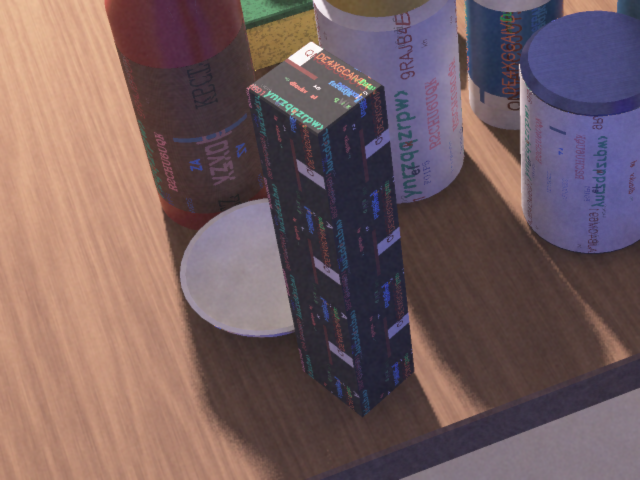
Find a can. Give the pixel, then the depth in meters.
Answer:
[582, 132], 0.712 meters

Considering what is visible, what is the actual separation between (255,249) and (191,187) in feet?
0.158

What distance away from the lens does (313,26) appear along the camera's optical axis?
89.4 centimetres

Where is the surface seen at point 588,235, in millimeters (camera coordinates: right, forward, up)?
(139, 767, 2)

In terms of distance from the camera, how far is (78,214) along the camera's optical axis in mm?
844

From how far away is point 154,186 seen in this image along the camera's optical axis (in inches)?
33.52

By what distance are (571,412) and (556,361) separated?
30 millimetres

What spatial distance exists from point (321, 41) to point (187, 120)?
79 millimetres

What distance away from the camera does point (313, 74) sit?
60.7 cm

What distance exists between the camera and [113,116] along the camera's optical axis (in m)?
0.894

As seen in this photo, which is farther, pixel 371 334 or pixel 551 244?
pixel 551 244

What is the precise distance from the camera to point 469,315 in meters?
0.766

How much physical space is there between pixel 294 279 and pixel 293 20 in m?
0.246

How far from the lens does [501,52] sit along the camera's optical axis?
0.807 meters

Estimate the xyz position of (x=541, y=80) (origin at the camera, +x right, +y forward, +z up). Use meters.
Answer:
(0.107, 0.715, 0.077)

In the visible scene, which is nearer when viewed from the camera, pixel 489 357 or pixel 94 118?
pixel 489 357

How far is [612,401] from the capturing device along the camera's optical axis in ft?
5.540

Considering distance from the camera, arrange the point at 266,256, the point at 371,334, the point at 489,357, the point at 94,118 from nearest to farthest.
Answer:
the point at 371,334
the point at 489,357
the point at 266,256
the point at 94,118
